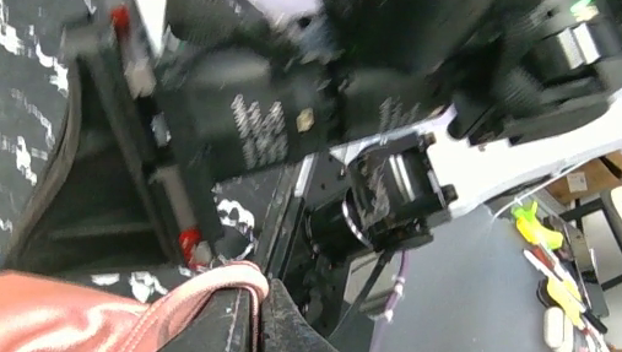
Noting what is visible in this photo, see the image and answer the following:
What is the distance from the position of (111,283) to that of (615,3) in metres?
0.33

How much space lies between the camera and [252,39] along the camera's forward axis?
19.7 centimetres

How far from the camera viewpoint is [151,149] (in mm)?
186

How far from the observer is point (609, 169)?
2890 mm

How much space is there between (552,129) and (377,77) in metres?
0.09

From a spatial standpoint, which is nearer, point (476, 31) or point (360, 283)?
point (476, 31)

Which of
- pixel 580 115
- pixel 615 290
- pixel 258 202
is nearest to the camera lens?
pixel 580 115

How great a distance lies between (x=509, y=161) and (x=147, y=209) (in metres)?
0.29

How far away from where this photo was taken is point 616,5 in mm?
229

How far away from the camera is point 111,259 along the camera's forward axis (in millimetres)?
218

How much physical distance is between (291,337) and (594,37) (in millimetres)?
184

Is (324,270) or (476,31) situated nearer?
(476,31)

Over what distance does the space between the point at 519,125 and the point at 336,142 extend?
0.07 meters

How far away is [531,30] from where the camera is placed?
0.20m

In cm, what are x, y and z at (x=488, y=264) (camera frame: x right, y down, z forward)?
(23.1, 11.7, 70.8)

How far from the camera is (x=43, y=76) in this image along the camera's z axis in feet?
1.33

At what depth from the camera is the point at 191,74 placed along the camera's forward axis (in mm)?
182

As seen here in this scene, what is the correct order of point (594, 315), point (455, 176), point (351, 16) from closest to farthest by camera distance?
point (351, 16) < point (455, 176) < point (594, 315)

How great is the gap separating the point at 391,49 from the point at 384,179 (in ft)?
0.83

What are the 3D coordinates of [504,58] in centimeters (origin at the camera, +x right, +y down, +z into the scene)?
(7.2, -4.3, 20.8)

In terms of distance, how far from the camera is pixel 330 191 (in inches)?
21.76

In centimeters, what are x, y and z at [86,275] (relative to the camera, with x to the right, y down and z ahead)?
(-9.7, 4.3, 21.9)
